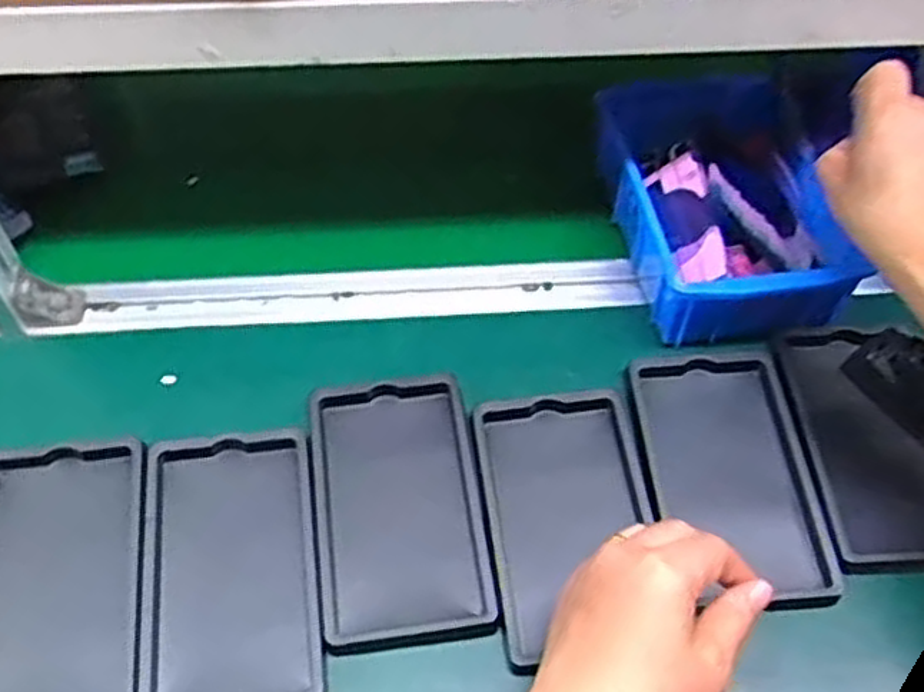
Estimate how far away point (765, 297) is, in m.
0.613
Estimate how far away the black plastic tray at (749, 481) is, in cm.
55.8
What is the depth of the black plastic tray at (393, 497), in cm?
55.6
